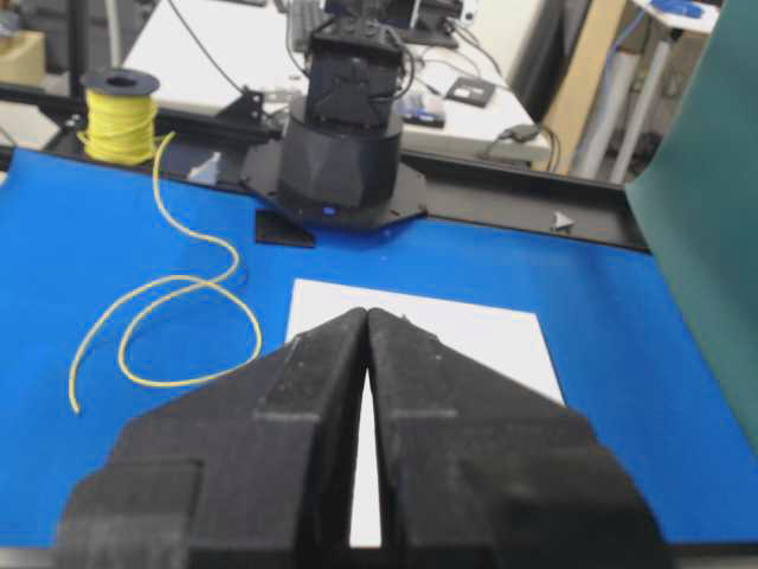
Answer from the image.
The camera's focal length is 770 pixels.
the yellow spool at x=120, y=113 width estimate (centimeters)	7
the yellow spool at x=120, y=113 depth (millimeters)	780
